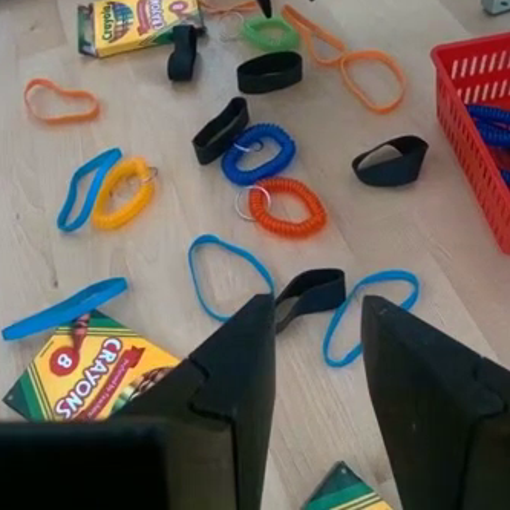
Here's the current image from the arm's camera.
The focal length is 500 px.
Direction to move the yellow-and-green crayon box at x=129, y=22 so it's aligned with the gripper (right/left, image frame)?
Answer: Right
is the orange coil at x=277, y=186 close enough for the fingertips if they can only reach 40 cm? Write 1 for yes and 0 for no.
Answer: 1
